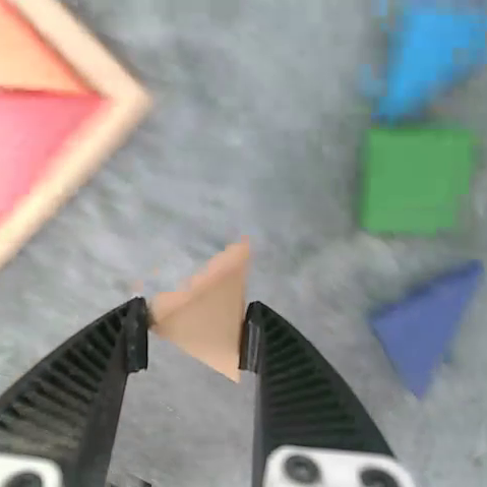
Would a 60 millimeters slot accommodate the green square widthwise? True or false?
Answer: True.
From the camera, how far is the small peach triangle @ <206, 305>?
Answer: Approx. 131 millimeters.
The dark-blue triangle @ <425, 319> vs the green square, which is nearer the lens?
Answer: The green square.
